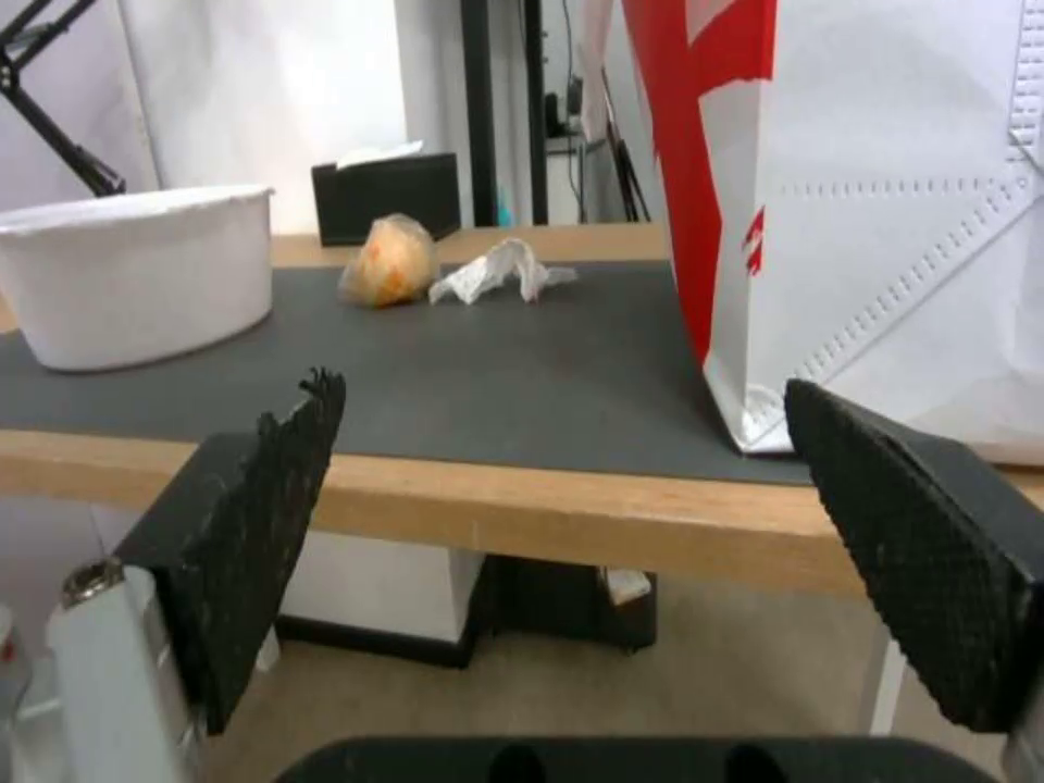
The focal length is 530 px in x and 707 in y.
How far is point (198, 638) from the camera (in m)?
0.07
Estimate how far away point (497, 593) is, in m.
1.31
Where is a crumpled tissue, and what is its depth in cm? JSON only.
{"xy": [495, 272], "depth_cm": 52.0}
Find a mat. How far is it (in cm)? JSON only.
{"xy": [489, 370], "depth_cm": 37.9}
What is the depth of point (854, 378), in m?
0.24
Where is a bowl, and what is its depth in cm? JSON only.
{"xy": [135, 285], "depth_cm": 40.5}
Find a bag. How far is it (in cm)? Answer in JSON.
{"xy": [871, 216], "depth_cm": 22.1}
